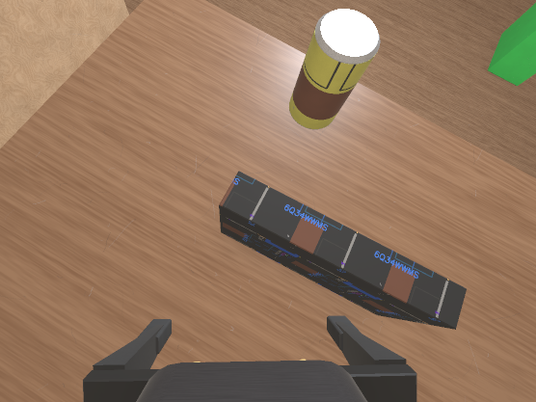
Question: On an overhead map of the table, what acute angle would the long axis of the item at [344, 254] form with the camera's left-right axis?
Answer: ~26 degrees

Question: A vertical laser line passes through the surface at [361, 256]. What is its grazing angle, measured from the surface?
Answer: ~90 degrees

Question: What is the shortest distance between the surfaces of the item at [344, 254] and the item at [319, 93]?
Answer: ~14.6 cm

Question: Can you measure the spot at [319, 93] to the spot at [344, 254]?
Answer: ~19.1 cm

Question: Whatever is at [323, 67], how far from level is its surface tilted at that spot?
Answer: ~90 degrees

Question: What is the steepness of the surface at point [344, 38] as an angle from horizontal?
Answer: ~0 degrees

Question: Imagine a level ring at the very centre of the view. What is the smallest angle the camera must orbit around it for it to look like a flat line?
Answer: ~70 degrees

